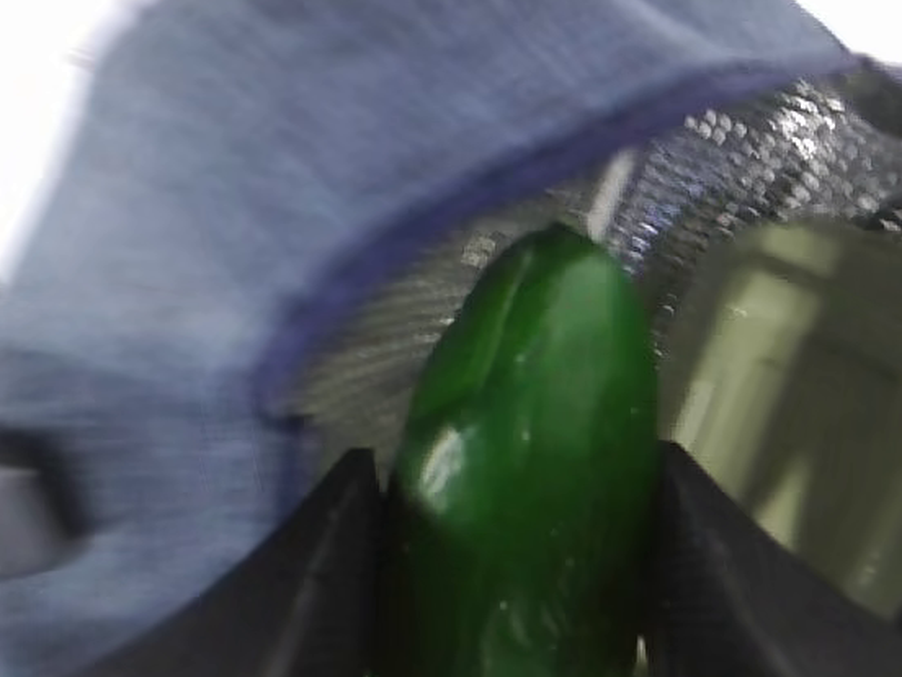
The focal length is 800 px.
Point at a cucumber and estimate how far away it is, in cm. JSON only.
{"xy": [525, 468], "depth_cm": 9.5}
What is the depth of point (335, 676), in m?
0.086
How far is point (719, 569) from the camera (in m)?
0.083
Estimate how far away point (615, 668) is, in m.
0.102
